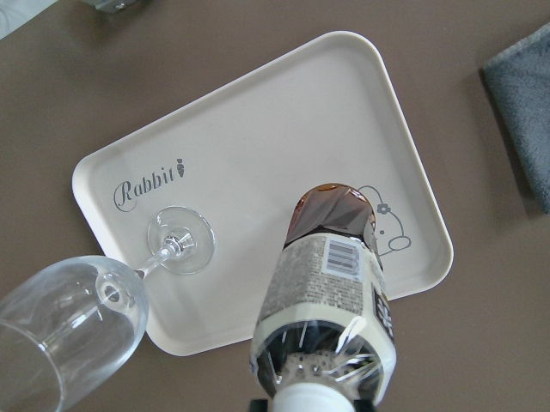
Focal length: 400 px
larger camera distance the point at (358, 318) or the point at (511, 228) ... The point at (511, 228).
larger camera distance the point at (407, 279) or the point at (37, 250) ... The point at (37, 250).
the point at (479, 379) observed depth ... 35 centimeters.
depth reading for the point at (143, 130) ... 35 centimeters.
